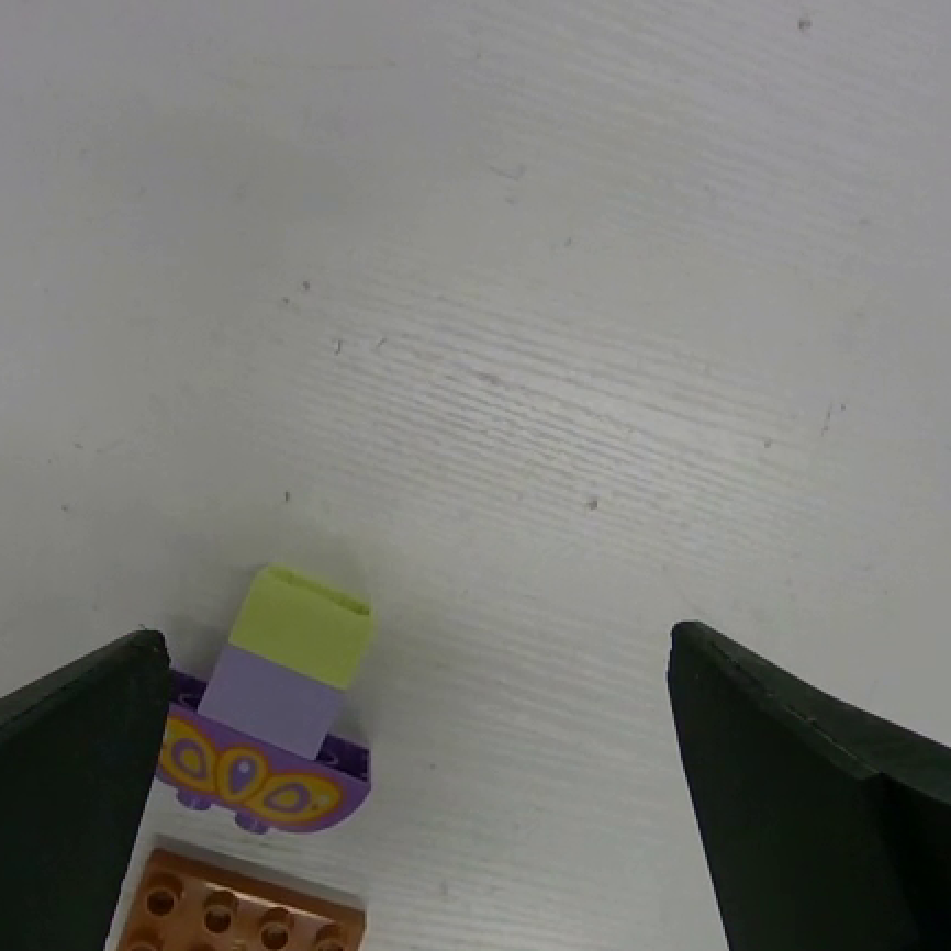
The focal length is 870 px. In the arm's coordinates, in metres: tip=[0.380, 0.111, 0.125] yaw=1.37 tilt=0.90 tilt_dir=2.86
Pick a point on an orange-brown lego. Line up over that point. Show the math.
Orange-brown lego: pixel (240, 938)
Going straight down, the gripper lands at: (397, 608)
Gap right in the picture ≈ -0.044 m
Gap up in the picture ≈ -0.090 m
Picture right, in the arm's axes = (cos(yaw), sin(yaw)) = (cos(1.37), sin(1.37)) = (0.199, 0.980)
Picture up, in the arm's axes = (-sin(yaw), cos(yaw)) = (-0.980, 0.199)
Move = gap right * picture right + gap up * picture up = -0.044 * (0.199, 0.980) + (-0.090) * (-0.980, 0.199) = (0.079, -0.061) m
Goal = tip + move = (0.380, 0.111) + (0.079, -0.061) = (0.459, 0.050) m
Distance to move = sqrt(0.079^2 + (-0.061)^2) = 0.100 m
Lined up to begin with (within 0.02 m)? 0.100 >= 0.02, so no
